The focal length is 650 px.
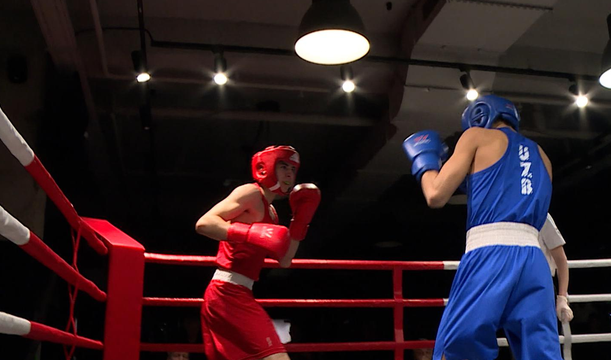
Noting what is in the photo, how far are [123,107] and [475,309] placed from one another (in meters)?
4.84

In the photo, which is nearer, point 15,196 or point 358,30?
point 358,30

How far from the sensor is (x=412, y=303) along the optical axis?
2844 mm

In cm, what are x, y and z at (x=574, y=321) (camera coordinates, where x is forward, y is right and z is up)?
(860, 358, -188)

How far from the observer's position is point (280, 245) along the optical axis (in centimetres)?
209

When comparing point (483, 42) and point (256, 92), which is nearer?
point (483, 42)

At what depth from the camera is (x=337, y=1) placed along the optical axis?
3.44 meters

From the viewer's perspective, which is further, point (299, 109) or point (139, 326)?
point (299, 109)

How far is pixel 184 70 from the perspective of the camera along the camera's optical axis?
17.1 ft

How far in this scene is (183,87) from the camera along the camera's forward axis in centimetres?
576

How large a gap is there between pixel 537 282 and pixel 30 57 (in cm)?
410

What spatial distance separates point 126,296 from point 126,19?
2894 mm

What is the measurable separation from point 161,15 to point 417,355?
2983 mm

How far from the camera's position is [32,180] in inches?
175

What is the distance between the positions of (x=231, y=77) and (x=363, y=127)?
5.91ft

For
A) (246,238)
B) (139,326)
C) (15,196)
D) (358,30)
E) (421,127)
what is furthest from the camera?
(421,127)

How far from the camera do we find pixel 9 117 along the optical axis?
4.58 meters

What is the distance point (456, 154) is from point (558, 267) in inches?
32.7

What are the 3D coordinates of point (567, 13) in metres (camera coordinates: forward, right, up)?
(4.69, 1.90, 1.21)

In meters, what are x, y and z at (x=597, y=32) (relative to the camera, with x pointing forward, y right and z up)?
(4.97, 2.24, 1.14)

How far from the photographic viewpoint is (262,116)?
235 inches

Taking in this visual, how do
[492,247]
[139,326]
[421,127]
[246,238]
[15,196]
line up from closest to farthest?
[492,247]
[246,238]
[139,326]
[15,196]
[421,127]

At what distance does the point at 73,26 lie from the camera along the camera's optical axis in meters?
4.76
